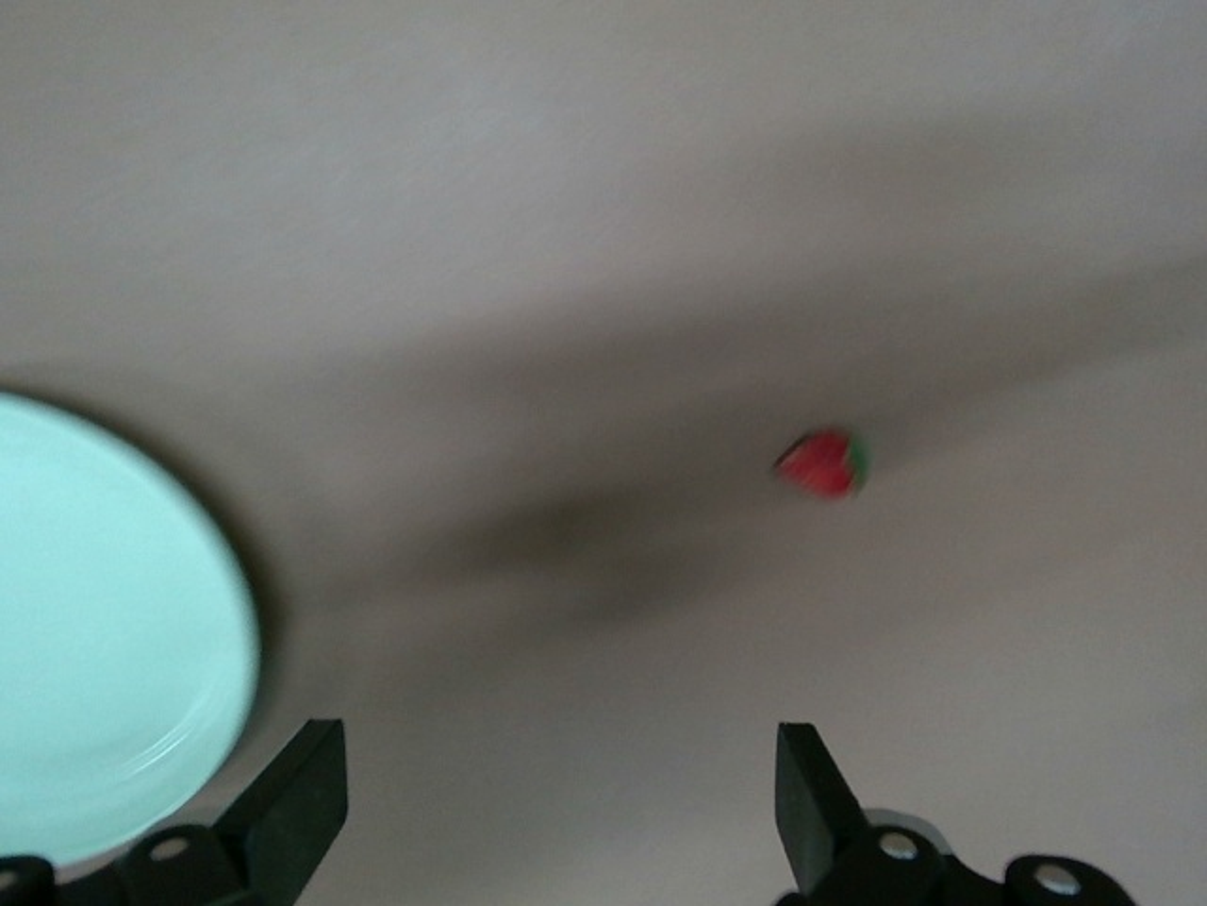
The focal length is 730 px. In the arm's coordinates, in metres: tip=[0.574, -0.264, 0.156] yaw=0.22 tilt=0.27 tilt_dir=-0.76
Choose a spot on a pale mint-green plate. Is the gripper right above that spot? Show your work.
Pale mint-green plate: at (127, 614)
Going straight down, the gripper lands at: (527, 492)
Error right in the image ≈ -0.166 m
Error up in the image ≈ -0.037 m
Image right, in the arm's axes = (cos(yaw), sin(yaw)) = (cos(0.22), sin(0.22)) = (0.976, 0.218)
Image up, in the arm's axes = (-sin(yaw), cos(yaw)) = (-0.218, 0.976)
Move = error right × image right + error up × image up = -0.166 × (0.976, 0.218) + (-0.037) × (-0.218, 0.976) = (-0.154, -0.072) m
Target = tip + move = (0.574, -0.264) + (-0.154, -0.072) = (0.420, -0.336) m
Distance to move = √((-0.154)² + (-0.072)²) = 0.170 m
Lined up (within 0.02 m)? 0.170 ≥ 0.02, so no
